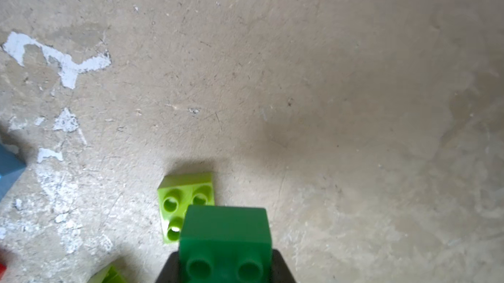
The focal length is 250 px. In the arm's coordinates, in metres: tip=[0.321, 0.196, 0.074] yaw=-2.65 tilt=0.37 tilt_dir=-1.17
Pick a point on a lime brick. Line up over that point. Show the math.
Lime brick: at (183, 195)
Spot straight below the gripper: (222, 265)
Error right in the picture ≈ -0.021 m
Error up in the picture ≈ 0.010 m
Picture right, in the arm's axes = (cos(yaw), sin(yaw)) = (cos(-2.65), sin(-2.65)) = (-0.882, -0.472)
Picture up, in the arm's axes = (-sin(yaw), cos(yaw)) = (0.472, -0.882)
Move = error right · picture right + error up · picture up = -0.021 · (-0.882, -0.472) + 0.010 · (0.472, -0.882) = (0.023, 0.001) m
New position = tip + move = (0.321, 0.196) + (0.023, 0.001) = (0.344, 0.197) m
Length of the move = √(0.023² + 0.001²) = 0.023 m
Lined up already (within 0.02 m)? 0.023 ≥ 0.02, so no
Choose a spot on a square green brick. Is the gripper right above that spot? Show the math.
Square green brick: at (225, 237)
Spot straight below the gripper: (222, 265)
Error right in the picture ≈ 0.000 m
Error up in the picture ≈ 0.016 m
Picture right, in the arm's axes = (cos(yaw), sin(yaw)) = (cos(-2.65), sin(-2.65)) = (-0.882, -0.472)
Picture up, in the arm's axes = (-sin(yaw), cos(yaw)) = (0.472, -0.882)
Move = error right · picture right + error up · picture up = 0.000 · (-0.882, -0.472) + 0.016 · (0.472, -0.882) = (0.008, -0.014) m
New position = tip + move = (0.321, 0.196) + (0.008, -0.014) = (0.329, 0.182) m
Length of the move = √(0.008² + (-0.014)²) = 0.016 m
Lined up (within 0.02 m)? 0.016 < 0.02, so yes
